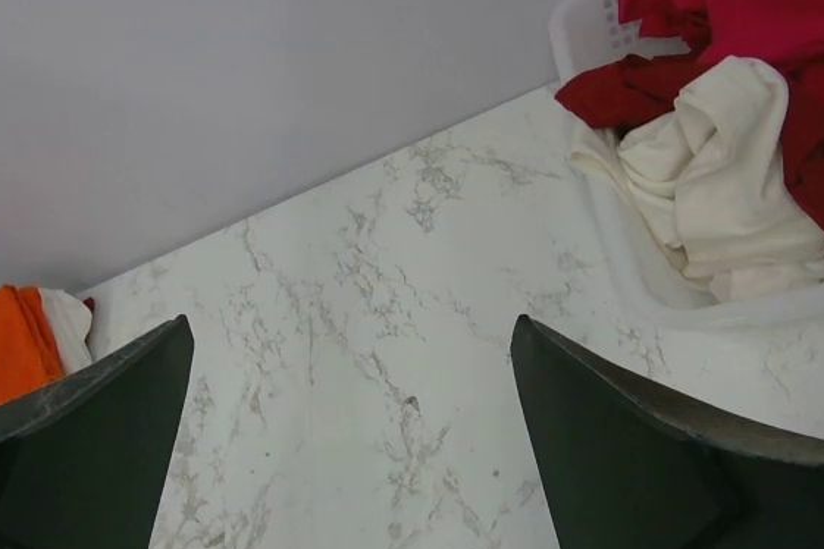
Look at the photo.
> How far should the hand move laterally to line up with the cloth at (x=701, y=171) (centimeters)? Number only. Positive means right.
21.8
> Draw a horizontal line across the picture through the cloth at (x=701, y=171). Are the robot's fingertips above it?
no
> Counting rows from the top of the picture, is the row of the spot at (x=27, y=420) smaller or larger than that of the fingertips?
larger
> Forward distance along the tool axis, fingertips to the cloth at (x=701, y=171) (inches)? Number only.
7.4
